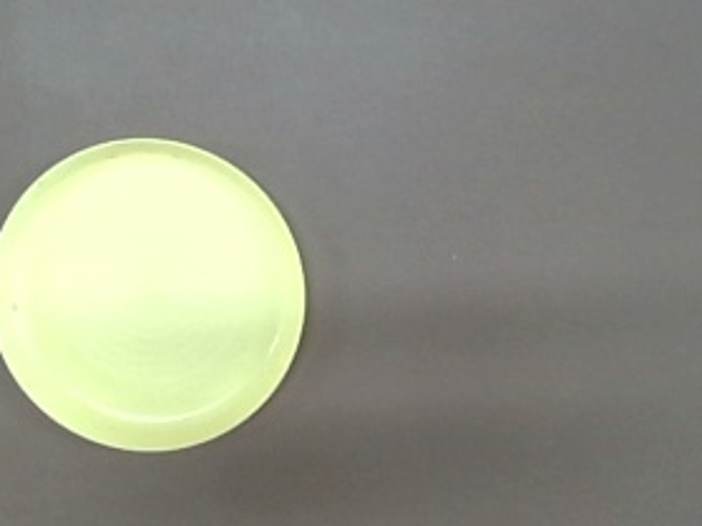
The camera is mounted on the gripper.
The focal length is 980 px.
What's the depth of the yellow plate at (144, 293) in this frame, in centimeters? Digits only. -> 58.1
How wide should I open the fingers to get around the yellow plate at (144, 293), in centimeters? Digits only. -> 18.6
